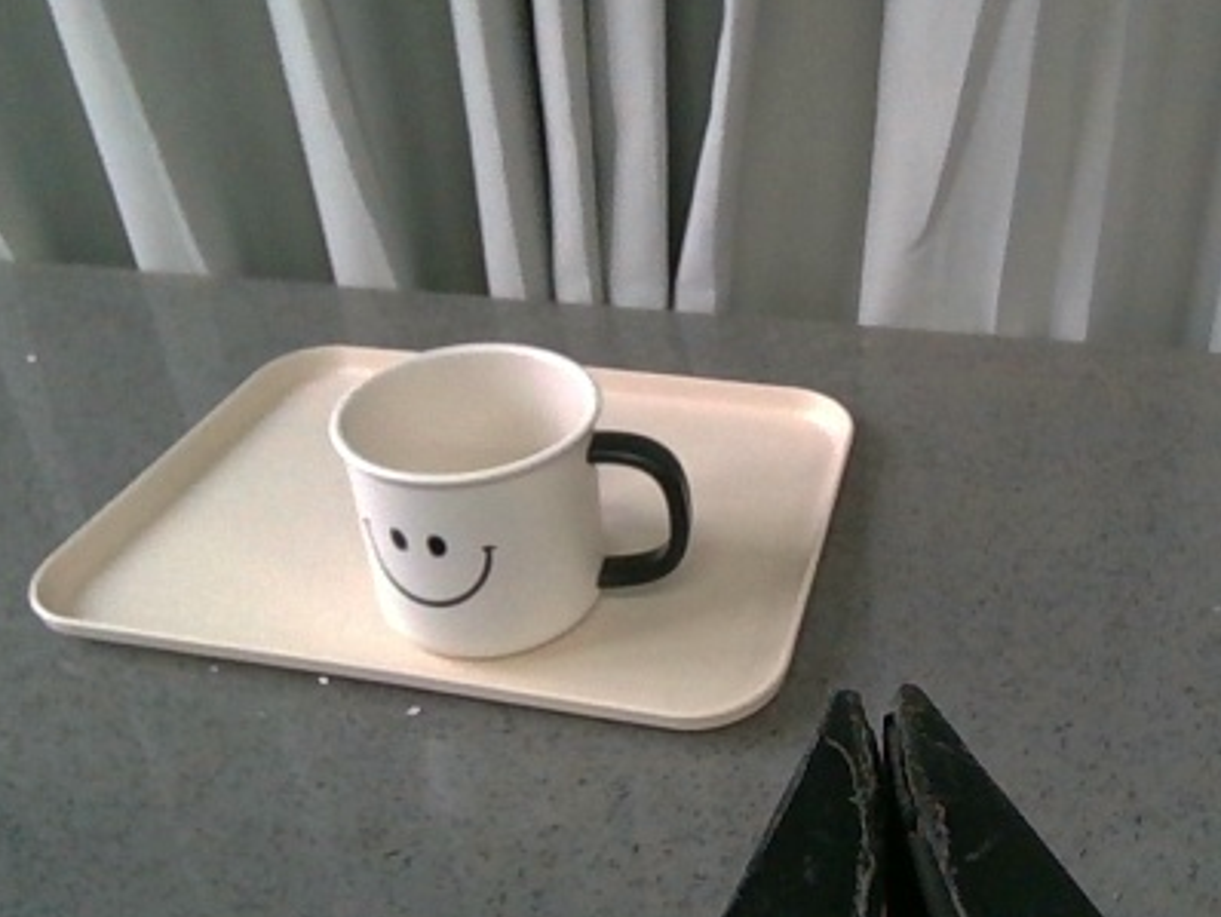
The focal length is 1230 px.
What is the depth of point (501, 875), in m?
0.371
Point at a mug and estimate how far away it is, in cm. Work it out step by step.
Pixel: (467, 443)
Edges: (364, 532), (662, 447)
Size in the image = √((662 − 364)² + (532 − 447)²) = 310 px
Real size ≈ 10.7 cm
Depth = focal length × real size / size in the image = 1230 × 10.7 / 310 = 42.5 cm
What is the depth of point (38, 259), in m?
0.778
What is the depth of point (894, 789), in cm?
8.5
